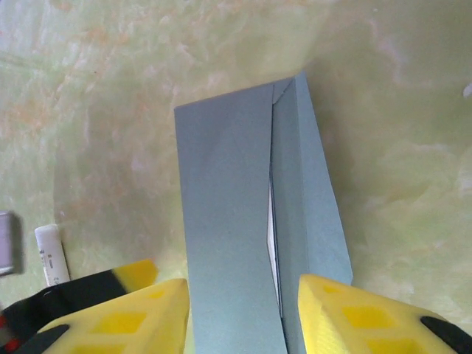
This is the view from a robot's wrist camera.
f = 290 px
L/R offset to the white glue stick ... left 244 mm
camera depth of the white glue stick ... 370 mm
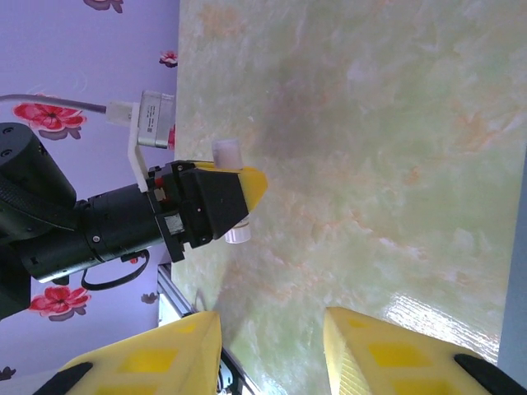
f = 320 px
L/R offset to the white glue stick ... left 37 mm
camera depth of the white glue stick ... 285 mm
